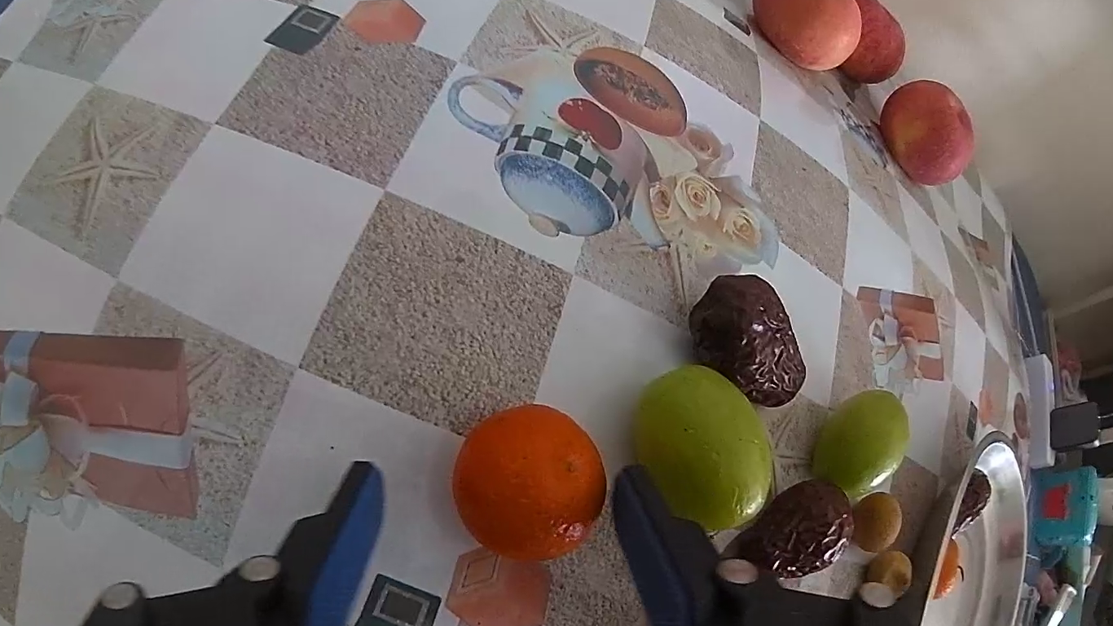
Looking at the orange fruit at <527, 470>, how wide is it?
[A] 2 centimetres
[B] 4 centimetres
B
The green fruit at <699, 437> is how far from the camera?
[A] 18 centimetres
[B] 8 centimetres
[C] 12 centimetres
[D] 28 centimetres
C
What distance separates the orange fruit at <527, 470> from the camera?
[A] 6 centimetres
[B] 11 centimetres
B
